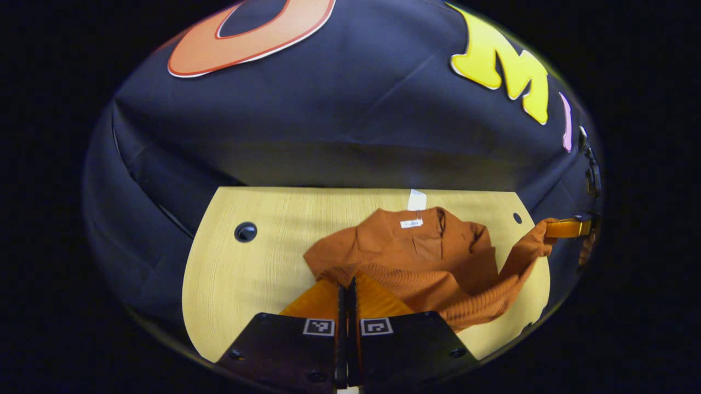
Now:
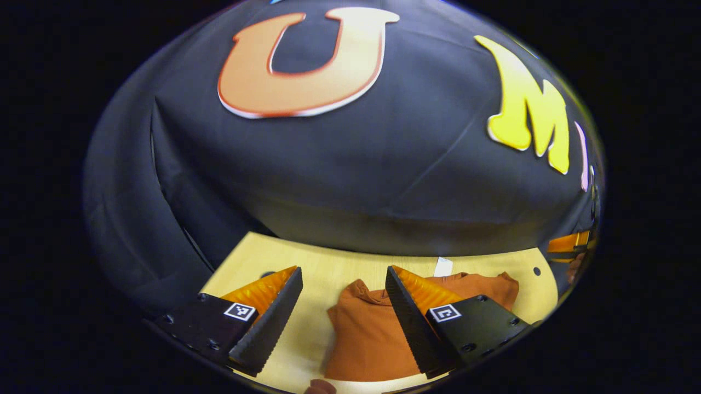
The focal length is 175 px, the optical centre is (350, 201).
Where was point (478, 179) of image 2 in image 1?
[443, 108]
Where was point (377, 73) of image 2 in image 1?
[327, 14]
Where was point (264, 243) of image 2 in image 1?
[233, 195]
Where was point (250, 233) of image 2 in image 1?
[219, 188]
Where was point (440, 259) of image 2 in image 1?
[413, 192]
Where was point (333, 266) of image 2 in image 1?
[303, 206]
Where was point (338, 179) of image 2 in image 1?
[292, 113]
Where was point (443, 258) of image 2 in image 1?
[415, 190]
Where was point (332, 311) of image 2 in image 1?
[308, 255]
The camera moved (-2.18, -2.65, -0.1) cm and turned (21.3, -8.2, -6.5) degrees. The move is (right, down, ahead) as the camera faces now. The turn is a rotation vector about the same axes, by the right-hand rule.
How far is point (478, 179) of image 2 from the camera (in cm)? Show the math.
Same point in image 1: (443, 108)
Lens distortion: too large to triangulate
Depth ≈ 25.5 cm
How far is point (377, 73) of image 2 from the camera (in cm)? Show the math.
Same point in image 1: (327, 14)
Lens distortion: too large to triangulate
Depth ≈ 18.3 cm
